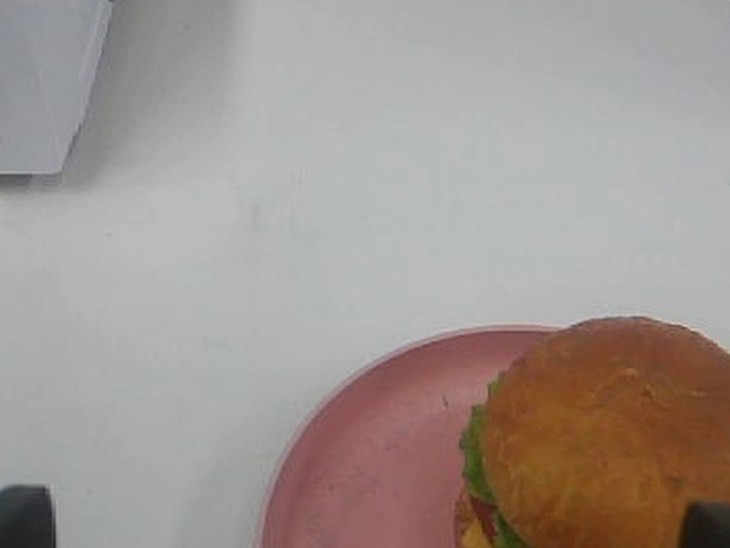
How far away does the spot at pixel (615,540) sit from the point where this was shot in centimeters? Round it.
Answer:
Maybe 31 centimeters.
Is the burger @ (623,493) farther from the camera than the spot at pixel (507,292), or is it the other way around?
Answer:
The spot at pixel (507,292) is further away.
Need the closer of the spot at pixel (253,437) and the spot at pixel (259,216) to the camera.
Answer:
The spot at pixel (253,437) is in front.
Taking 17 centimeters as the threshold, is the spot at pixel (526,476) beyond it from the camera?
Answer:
Yes.
